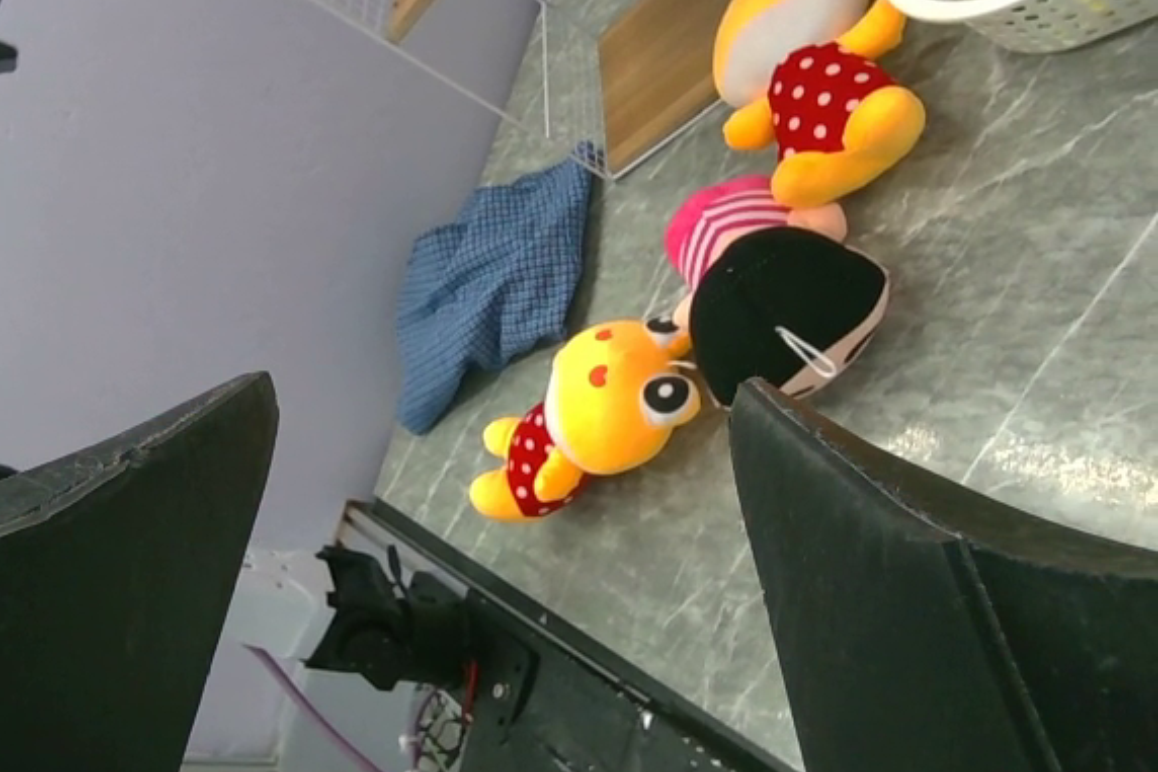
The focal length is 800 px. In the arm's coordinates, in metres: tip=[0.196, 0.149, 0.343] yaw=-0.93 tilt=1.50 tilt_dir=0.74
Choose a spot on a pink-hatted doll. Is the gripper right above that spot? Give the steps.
Pink-hatted doll: pixel (727, 209)
Spot straight below the gripper: right of the image
Error right in the image ≈ -0.130 m
Error up in the image ≈ 0.261 m
Image right, in the arm's axes = (cos(yaw), sin(yaw)) = (cos(-0.93), sin(-0.93)) = (0.598, -0.802)
Image up, in the arm's axes = (-sin(yaw), cos(yaw)) = (0.802, 0.598)
Move = error right · image right + error up · image up = -0.130 · (0.598, -0.802) + 0.261 · (0.802, 0.598) = (0.132, 0.260) m
New position = tip + move = (0.196, 0.149) + (0.132, 0.260) = (0.328, 0.409) m
Distance to move = √(0.132² + 0.260²) = 0.292 m
Lined up (within 0.02 m)? 0.292 ≥ 0.02, so no
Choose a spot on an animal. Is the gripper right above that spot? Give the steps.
Animal: pixel (620, 396)
Spot straight below the gripper: right of the image
Error right in the image ≈ -0.230 m
Error up in the image ≈ 0.165 m
Image right, in the arm's axes = (cos(yaw), sin(yaw)) = (cos(-0.93), sin(-0.93)) = (0.598, -0.802)
Image up, in the arm's axes = (-sin(yaw), cos(yaw)) = (0.802, 0.598)
Move = error right · image right + error up · image up = -0.230 · (0.598, -0.802) + 0.165 · (0.802, 0.598) = (-0.005, 0.283) m
New position = tip + move = (0.196, 0.149) + (-0.005, 0.283) = (0.191, 0.432) m
Distance to move = √((-0.005)² + 0.283²) = 0.283 m
Lined up (within 0.02 m)? 0.283 ≥ 0.02, so no
